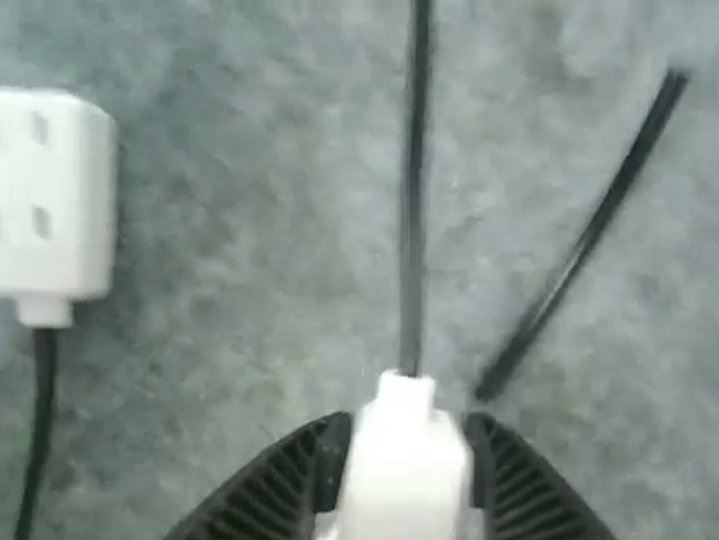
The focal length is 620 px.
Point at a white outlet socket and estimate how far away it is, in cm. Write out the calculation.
Position in the image: (35, 187)
Endpoints: (41, 89), (41, 295)
Apparent span = 295 - 89 = 206 px
True span ≈ 4.9 cm
Distance = focal length · true span / apparent span = 620 · 4.9 / 206 = 14.7 cm
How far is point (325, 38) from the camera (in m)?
0.17
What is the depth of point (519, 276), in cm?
17.6
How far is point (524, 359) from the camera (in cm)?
17.8
